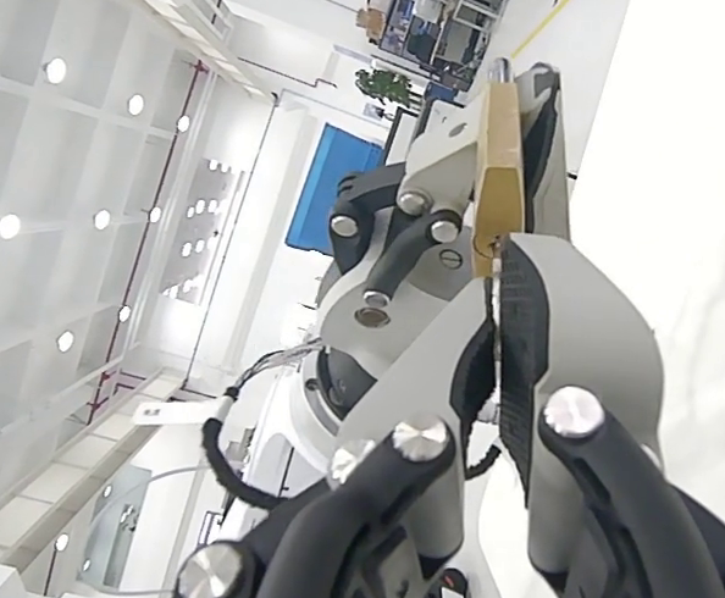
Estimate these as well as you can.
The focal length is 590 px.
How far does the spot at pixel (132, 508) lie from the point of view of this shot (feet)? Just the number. 19.6
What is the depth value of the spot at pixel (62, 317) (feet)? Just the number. 18.1
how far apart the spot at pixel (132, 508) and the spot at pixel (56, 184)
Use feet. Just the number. 10.2
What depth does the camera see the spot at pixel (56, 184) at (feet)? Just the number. 16.1
